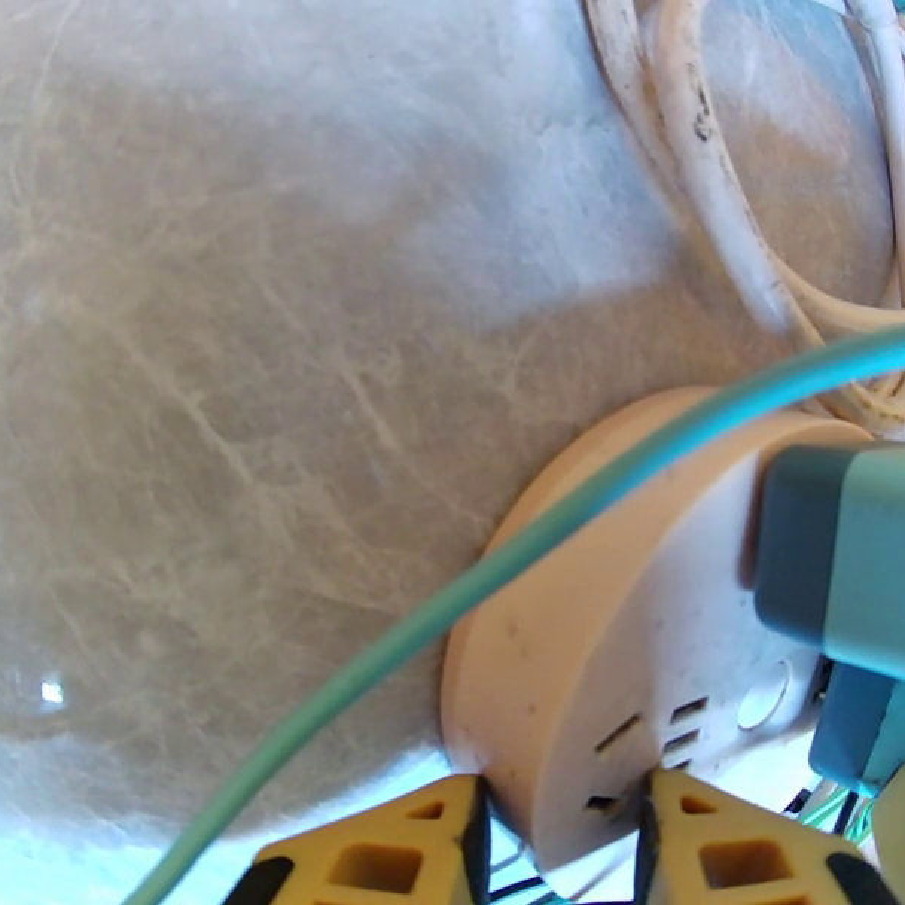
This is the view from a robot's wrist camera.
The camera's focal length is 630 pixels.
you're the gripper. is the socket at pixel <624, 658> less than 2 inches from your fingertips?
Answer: Yes.
